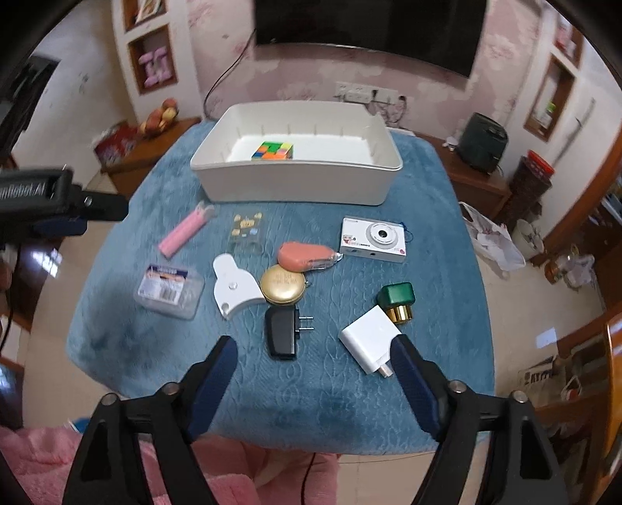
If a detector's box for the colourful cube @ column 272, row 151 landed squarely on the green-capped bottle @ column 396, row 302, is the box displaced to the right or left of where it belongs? right
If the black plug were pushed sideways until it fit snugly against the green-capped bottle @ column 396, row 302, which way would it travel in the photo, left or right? right
